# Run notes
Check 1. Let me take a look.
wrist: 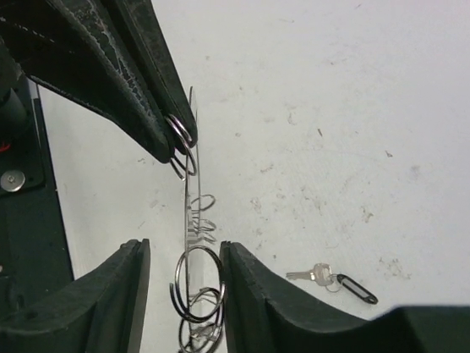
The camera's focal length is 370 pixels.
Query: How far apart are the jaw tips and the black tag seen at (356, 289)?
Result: I estimate 32.8 centimetres.
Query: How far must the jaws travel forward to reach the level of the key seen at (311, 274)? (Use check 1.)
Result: 12.1 centimetres forward.
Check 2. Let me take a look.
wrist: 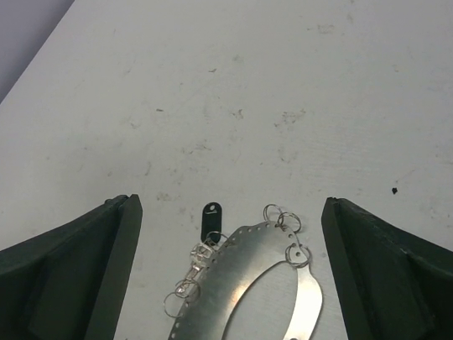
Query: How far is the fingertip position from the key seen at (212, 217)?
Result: Distance is 24.5 centimetres.
